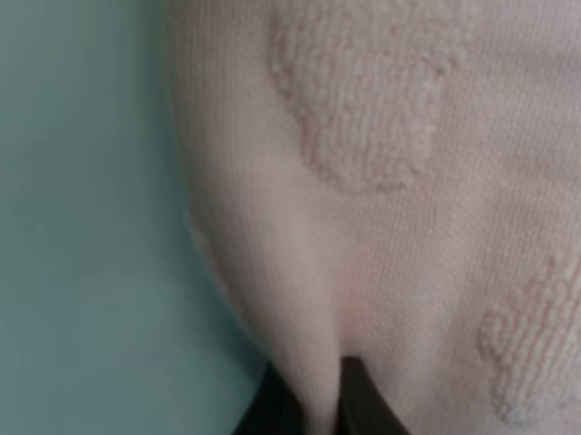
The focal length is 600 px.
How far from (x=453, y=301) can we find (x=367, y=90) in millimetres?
38

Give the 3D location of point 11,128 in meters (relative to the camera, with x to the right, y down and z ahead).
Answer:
(-0.044, -0.014, 0.097)

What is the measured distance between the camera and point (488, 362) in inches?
4.08

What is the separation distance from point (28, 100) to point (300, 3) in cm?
4.5

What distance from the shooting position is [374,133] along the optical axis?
92 millimetres

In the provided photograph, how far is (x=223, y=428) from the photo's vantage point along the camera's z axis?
11.5 centimetres

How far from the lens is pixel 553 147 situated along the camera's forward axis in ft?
0.31

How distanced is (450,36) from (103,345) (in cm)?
7.8

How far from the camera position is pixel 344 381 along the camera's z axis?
9.7 cm

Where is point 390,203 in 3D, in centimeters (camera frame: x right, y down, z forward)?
(1.6, -0.2, 9.6)

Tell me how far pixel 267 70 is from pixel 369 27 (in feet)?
0.05

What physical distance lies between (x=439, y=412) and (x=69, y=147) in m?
0.08

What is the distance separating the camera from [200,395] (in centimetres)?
11.2

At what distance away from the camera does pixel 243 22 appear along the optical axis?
0.283 ft

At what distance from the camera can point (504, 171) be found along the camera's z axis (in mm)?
97

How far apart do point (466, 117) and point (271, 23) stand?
0.108 feet

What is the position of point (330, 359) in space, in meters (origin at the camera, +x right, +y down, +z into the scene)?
(0.006, 0.023, 0.099)

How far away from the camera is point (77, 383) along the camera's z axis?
11.1 centimetres
